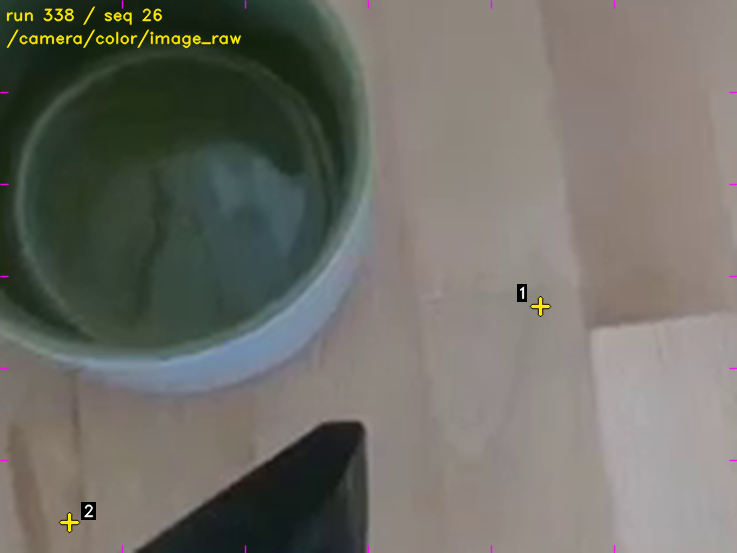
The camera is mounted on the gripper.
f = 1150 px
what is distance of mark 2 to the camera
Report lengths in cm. ~31.4 cm
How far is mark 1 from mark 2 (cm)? ~14.0 cm
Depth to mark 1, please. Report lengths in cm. ~32.7 cm
